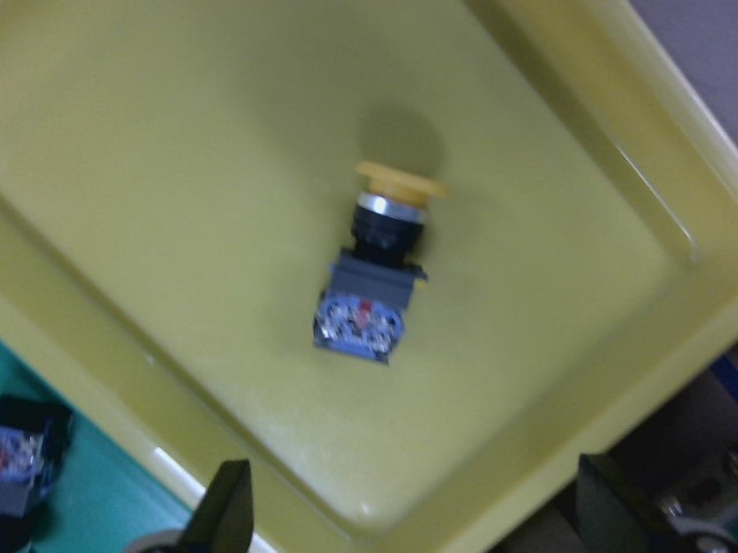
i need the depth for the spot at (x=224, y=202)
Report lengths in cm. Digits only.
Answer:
27.4
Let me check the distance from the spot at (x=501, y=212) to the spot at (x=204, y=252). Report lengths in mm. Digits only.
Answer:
156
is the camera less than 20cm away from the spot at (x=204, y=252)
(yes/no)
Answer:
no
